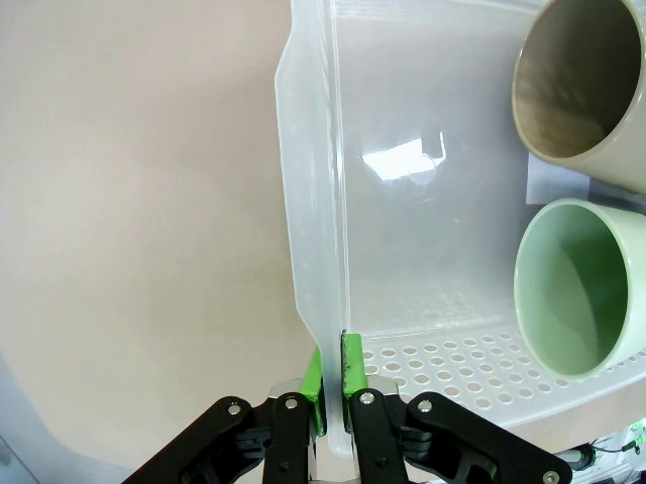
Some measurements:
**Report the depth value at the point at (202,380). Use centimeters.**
27.1 centimeters

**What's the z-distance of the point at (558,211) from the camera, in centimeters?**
15.2 centimeters

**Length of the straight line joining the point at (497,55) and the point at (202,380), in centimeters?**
30.6 centimeters

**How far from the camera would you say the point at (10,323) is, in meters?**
0.280 meters

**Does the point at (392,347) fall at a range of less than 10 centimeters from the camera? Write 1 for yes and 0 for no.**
0

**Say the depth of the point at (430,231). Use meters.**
0.200 meters

